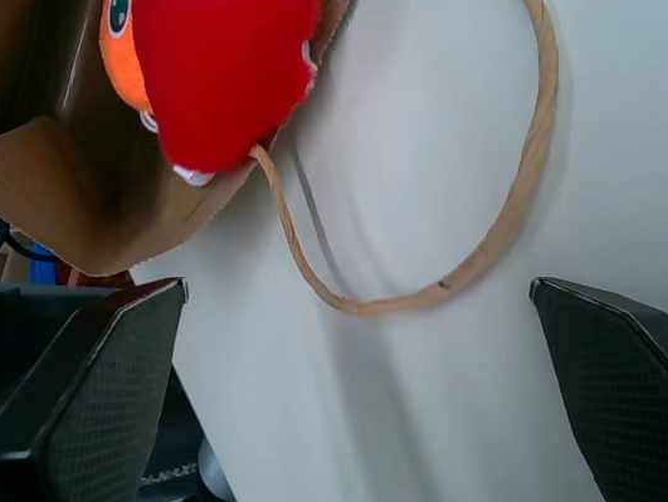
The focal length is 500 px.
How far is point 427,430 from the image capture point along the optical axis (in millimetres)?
128

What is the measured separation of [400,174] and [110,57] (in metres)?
0.11

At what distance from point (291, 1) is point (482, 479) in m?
0.13

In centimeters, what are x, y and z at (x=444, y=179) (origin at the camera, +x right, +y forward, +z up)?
(2.8, 12.5, 1.8)

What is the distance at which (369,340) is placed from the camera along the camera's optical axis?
0.473ft

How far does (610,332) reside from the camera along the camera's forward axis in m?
0.07

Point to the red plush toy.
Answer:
(224,57)

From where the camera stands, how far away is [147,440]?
0.259 feet

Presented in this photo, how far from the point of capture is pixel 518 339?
10.9 cm

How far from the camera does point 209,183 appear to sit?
166 mm

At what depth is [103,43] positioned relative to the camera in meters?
0.17

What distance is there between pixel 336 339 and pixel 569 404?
0.259 ft

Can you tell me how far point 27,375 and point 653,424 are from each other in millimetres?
82

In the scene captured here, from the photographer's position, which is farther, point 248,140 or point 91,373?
point 248,140

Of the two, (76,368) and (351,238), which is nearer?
(76,368)

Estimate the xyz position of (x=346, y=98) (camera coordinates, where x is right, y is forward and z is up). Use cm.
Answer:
(0.4, 15.4, 4.7)

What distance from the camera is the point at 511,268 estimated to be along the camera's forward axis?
0.11 meters

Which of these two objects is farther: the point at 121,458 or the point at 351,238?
the point at 351,238
